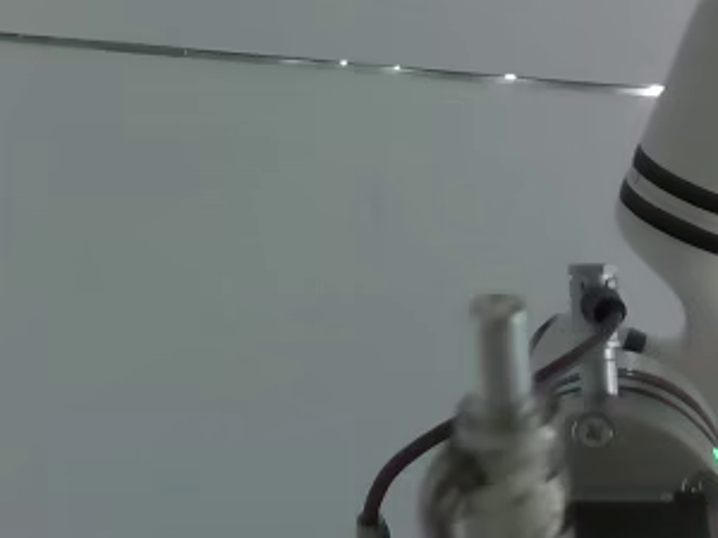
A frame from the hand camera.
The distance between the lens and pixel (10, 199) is 743 millimeters.
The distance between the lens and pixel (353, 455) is 819 millimeters.
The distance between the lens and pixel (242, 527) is 820 millimeters.
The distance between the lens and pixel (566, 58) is 774 millimeters.
